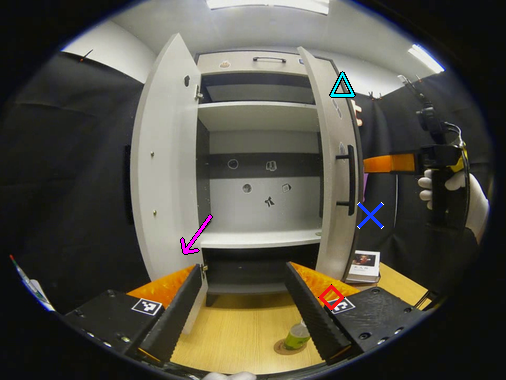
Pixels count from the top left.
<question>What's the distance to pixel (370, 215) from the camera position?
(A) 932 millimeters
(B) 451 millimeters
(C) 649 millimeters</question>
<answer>(A)</answer>
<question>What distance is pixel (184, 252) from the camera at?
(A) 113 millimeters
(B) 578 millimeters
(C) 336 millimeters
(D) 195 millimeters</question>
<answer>(C)</answer>
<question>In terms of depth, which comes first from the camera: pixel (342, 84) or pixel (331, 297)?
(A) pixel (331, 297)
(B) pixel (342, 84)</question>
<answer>(A)</answer>
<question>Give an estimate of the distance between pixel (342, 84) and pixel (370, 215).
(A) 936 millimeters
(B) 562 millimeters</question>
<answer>(A)</answer>
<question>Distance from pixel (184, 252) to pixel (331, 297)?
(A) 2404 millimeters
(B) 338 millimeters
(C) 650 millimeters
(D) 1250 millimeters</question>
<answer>(B)</answer>
